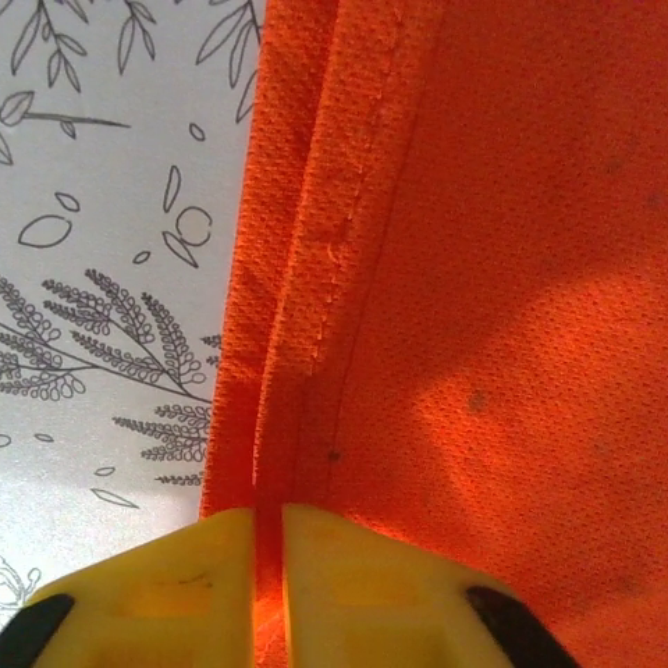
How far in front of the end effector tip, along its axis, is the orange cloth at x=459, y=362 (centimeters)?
The orange cloth at x=459, y=362: 1.1 cm.

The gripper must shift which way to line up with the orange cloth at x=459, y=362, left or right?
The answer is right.

